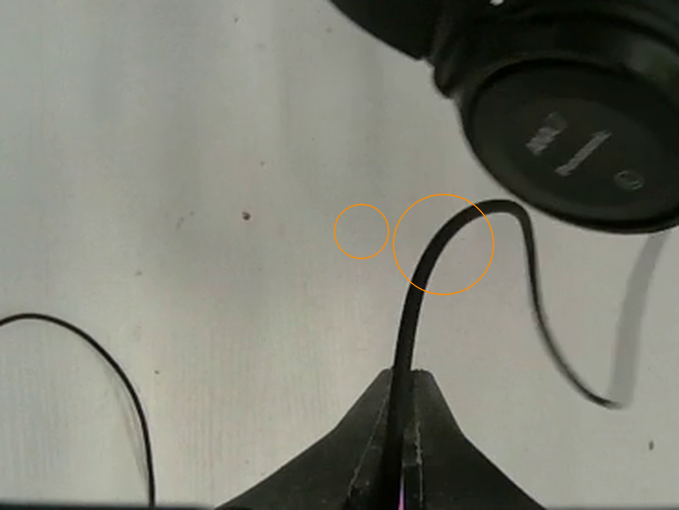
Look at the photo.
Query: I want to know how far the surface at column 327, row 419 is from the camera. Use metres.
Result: 0.400
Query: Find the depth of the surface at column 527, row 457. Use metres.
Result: 0.446
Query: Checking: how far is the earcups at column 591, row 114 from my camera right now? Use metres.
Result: 0.162
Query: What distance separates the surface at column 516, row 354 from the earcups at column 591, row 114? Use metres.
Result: 0.315
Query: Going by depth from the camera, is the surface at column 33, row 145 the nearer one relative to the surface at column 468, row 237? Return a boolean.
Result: true
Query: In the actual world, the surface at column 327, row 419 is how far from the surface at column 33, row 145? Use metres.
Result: 0.201
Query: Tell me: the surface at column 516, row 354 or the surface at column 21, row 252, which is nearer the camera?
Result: surface at column 21, row 252
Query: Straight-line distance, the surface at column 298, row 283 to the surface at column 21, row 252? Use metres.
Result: 0.135
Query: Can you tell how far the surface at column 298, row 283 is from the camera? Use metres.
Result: 0.406
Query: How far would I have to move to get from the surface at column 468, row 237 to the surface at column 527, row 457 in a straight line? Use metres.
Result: 0.147
